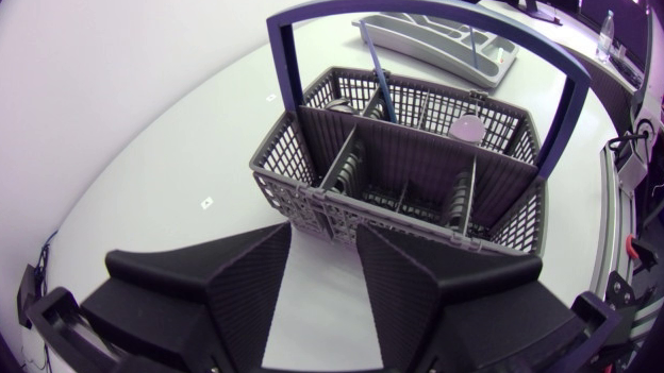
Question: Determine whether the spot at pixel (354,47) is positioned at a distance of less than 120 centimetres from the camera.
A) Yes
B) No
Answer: A

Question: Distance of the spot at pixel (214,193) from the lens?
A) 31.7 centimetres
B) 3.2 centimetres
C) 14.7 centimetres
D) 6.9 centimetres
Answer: A

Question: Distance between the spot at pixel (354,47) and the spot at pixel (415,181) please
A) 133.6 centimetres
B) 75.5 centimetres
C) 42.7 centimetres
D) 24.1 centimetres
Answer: C

